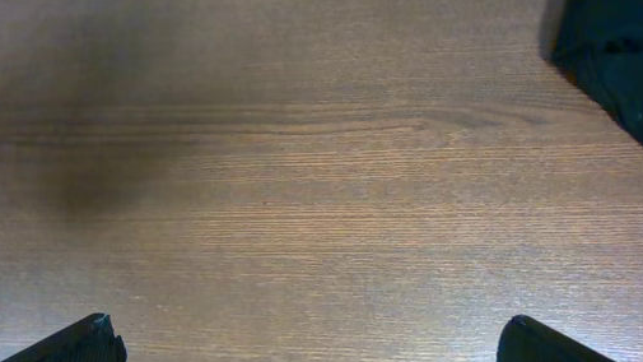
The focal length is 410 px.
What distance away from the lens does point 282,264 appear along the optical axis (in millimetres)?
328

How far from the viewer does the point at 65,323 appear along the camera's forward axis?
1.082 ft

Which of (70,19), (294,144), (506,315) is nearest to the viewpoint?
(506,315)

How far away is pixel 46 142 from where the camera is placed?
37.2 cm

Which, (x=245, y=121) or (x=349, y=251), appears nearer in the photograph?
(x=349, y=251)

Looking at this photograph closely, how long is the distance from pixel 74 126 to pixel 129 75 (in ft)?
0.226

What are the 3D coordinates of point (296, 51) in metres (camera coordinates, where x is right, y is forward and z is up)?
(-0.023, 0.375, 0.117)

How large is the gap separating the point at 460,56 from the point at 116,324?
1.196 ft

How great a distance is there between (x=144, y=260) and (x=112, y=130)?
4.89 inches

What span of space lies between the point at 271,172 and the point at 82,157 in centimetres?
17.6

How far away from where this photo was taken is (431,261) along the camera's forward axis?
32.1 cm

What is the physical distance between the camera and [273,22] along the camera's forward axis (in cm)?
38.4

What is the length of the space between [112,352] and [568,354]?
0.308 feet

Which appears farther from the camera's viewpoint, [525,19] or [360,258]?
[525,19]

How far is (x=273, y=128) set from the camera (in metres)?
0.358

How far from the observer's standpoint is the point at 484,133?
1.124ft

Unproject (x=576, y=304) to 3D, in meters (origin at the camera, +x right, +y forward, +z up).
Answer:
(0.187, 0.306, -0.090)

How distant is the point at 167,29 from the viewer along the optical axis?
39.1 cm

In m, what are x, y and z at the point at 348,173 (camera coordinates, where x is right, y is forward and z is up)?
(0.022, 0.343, 0.006)

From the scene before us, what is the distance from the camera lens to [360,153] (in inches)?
13.63

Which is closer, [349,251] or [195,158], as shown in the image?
[349,251]

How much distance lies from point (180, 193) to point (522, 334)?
310 mm

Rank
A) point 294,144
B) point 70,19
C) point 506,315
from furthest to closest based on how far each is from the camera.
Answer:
1. point 70,19
2. point 294,144
3. point 506,315
